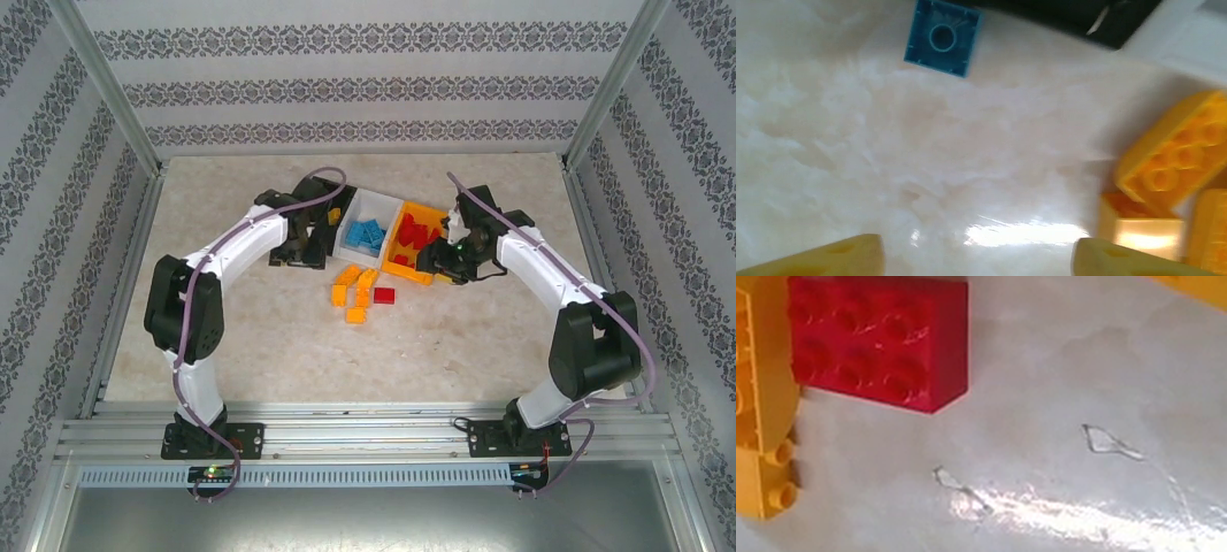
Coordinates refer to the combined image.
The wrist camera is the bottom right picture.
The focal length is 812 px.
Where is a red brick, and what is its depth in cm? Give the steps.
Location: (879, 336)
Opposite edges: (792, 328), (968, 350)
Size in pixels = √((968 − 792)² + (350 − 328)²) = 177 px
Real size ≈ 5.0 cm
Distance = focal length × real size ÷ size in pixels = 812 × 5.0 ÷ 177 = 22.9 cm
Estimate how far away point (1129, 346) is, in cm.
20.0
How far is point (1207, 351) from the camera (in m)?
0.190
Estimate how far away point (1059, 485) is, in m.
0.222
